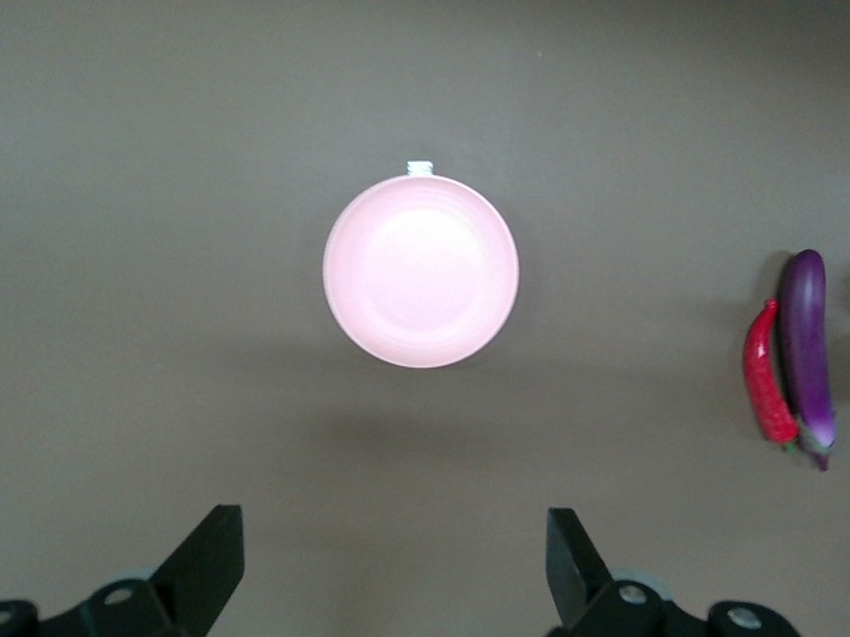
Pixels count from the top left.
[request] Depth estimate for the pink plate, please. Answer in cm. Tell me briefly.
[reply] The depth is 54.3 centimeters.
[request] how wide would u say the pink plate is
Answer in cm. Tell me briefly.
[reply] Roughly 20.1 centimeters.
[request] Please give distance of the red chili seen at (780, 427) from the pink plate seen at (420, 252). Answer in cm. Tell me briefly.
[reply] About 45.2 centimeters, straight-line.
